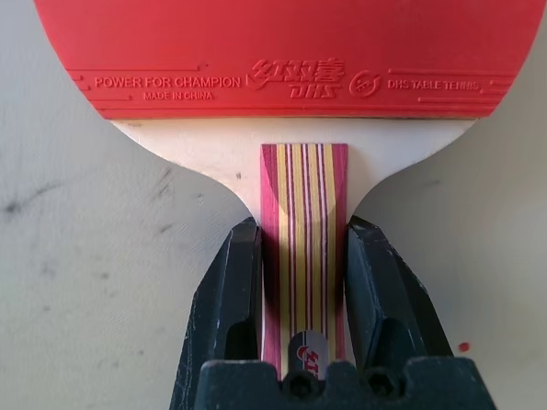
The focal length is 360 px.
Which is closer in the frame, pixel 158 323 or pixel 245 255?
pixel 245 255

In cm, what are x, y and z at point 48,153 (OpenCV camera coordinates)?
(-7.4, -1.7, 11.8)

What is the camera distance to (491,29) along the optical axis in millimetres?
82

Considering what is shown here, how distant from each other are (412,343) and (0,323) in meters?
0.14

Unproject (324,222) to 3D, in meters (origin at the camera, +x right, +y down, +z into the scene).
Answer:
(0.014, 0.005, 0.098)

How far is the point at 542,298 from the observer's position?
0.13 m

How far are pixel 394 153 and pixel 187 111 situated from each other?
2.25 inches

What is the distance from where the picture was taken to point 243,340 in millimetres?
75

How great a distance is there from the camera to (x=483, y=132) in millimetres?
124

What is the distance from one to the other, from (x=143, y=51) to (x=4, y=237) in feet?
0.28

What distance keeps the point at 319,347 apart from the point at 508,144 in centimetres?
9.5

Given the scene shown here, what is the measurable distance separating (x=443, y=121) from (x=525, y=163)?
5.2 cm

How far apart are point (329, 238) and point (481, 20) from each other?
0.06 m

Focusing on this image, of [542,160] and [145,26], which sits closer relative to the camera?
[145,26]

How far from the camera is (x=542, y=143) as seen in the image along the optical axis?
126 millimetres

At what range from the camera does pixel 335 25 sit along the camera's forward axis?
0.263 ft

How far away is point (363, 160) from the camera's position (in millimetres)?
101

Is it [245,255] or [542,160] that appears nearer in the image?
[245,255]

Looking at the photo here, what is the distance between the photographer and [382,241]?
94mm

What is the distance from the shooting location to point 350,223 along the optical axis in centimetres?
10.3

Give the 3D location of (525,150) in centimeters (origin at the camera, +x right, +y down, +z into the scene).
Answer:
(8.8, -1.9, 12.6)
